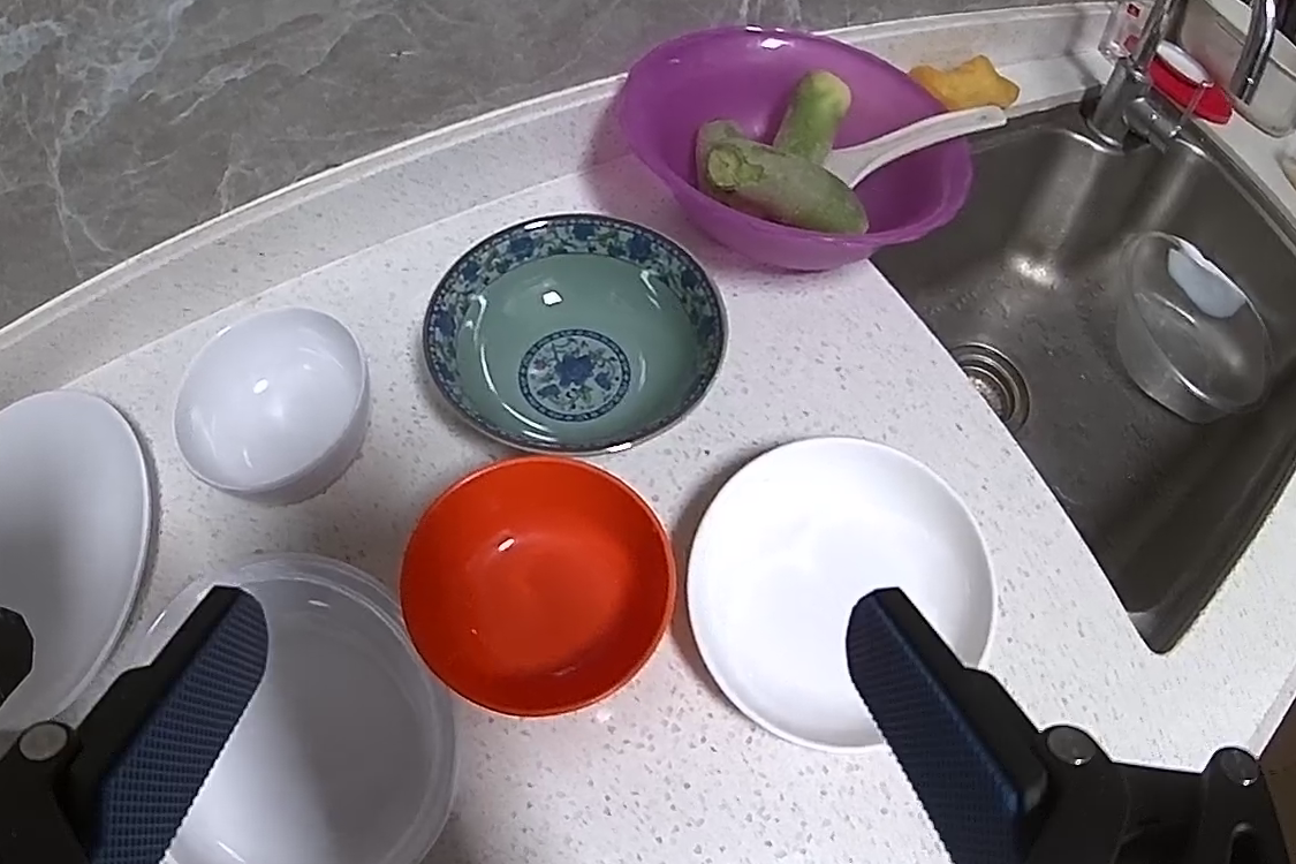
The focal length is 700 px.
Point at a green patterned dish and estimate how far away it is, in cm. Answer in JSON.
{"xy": [574, 334], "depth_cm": 39.3}
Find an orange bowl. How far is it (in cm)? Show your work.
Position in the image: (536, 583)
Edge pixels: (412, 636), (666, 534)
Size in pixels = √((666 - 412)² + (636 - 534)²) = 274 px
Actual size ≈ 11.4 cm
Distance = focal length × actual size / size in pixels = 700 × 11.4 / 274 = 29.1 cm
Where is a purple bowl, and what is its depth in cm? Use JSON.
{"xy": [740, 74], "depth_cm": 45.6}
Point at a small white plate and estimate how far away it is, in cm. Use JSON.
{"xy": [830, 521], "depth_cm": 31.9}
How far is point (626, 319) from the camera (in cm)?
39.0
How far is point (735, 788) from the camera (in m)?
0.255
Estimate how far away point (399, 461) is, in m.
0.361
